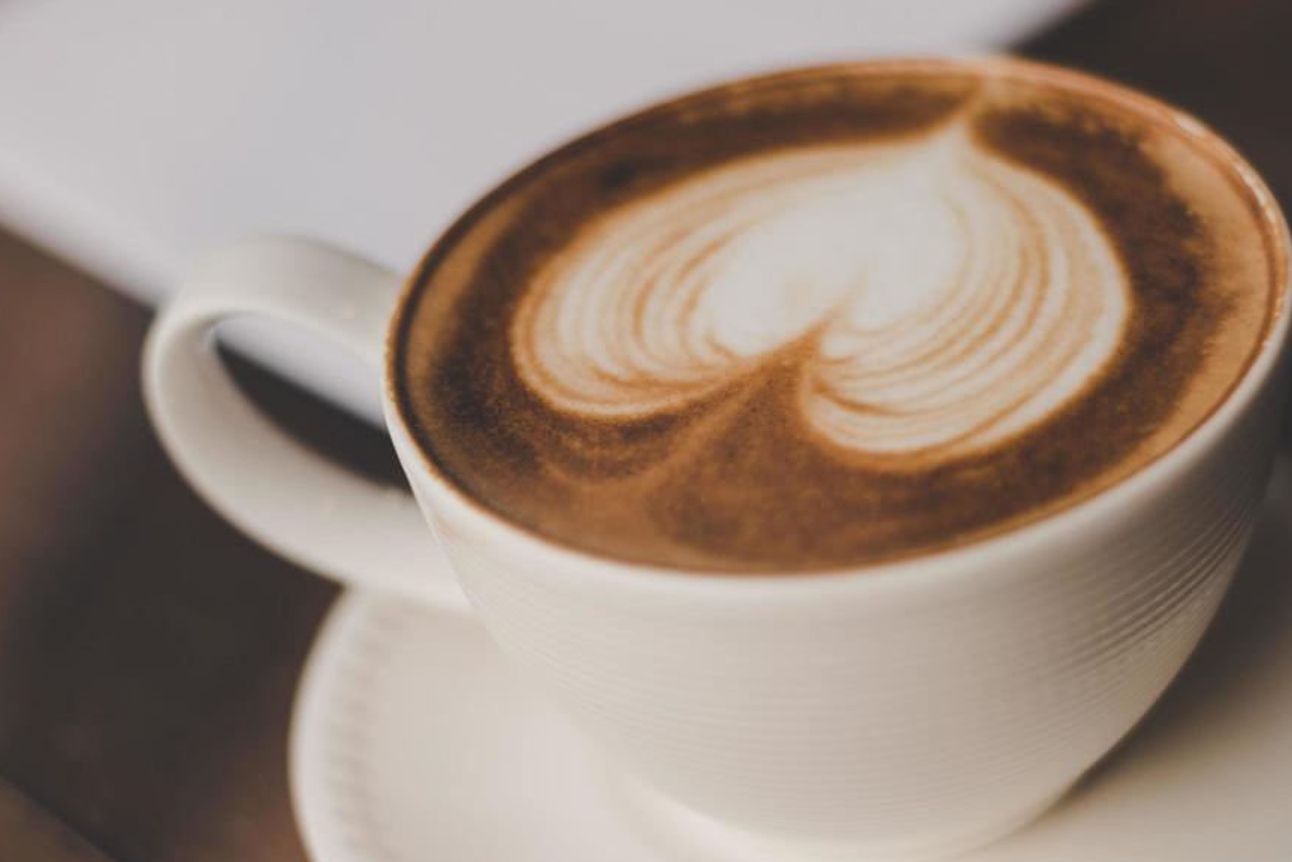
the coffee cup handle z-depth (inches) = 14.2
nearer of pixel x=883, y=111 and the cup rim = cup rim
camera proximity the white ceramic cup vs pixel x=56, y=728 = white ceramic cup
pixel x=760, y=283 observed depth (inches) = 13.1
